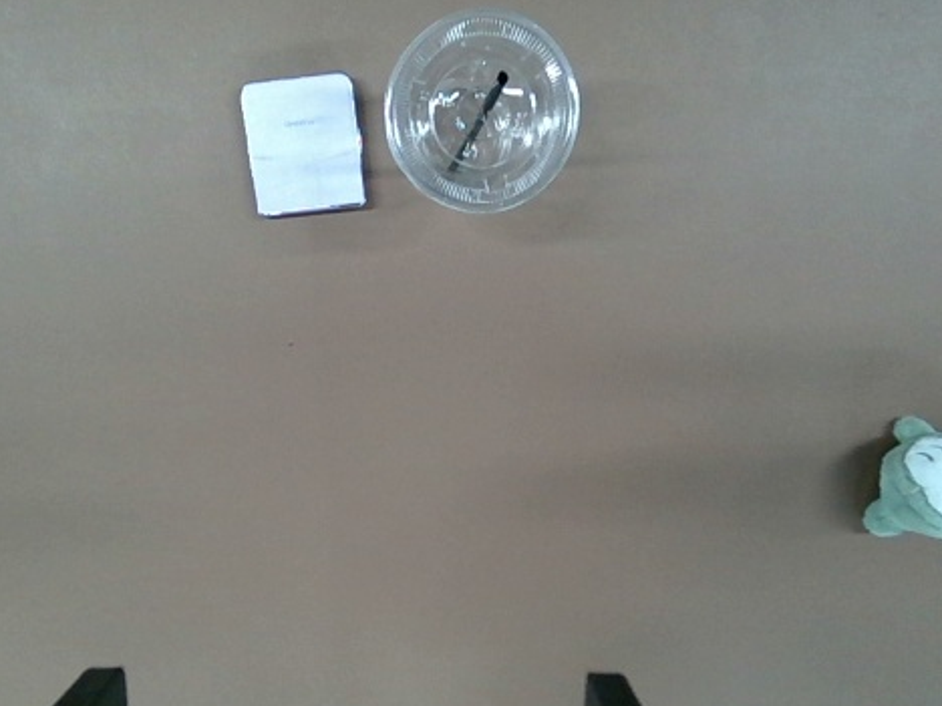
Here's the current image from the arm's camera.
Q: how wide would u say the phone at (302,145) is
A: 7.6 centimeters
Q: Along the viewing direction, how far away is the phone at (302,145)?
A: 51.6 centimeters
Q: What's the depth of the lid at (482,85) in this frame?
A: 39.0 centimeters
